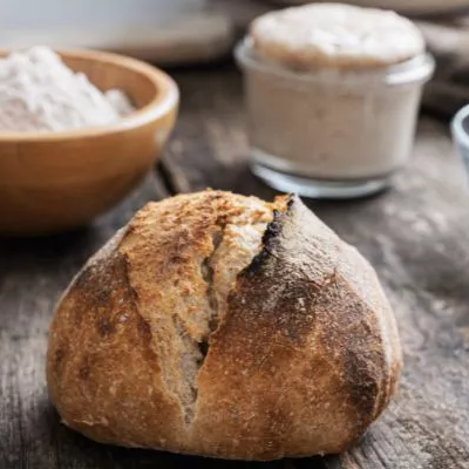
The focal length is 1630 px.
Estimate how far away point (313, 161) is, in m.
0.830
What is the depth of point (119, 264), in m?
0.628
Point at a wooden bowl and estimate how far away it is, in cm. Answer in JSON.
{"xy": [20, 158], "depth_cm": 73.2}
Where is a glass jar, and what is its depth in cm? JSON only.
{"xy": [330, 124], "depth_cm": 82.0}
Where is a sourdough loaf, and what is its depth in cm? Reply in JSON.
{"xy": [223, 332], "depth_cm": 60.6}
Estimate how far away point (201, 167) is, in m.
0.883
